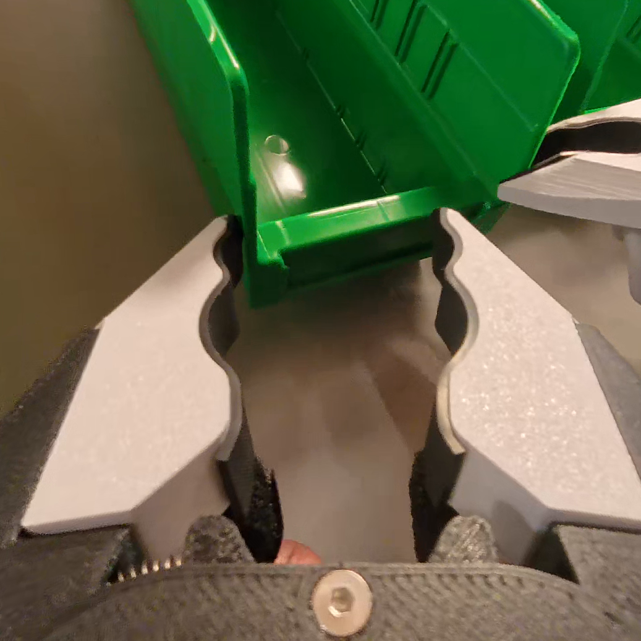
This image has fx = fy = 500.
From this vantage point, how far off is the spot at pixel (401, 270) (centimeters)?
21.1

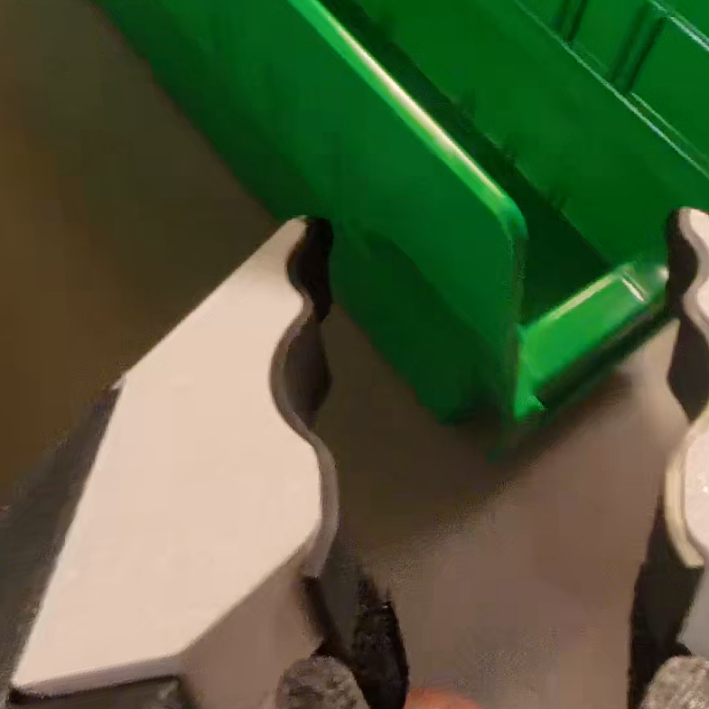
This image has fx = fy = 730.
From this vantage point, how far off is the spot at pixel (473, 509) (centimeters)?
18.5

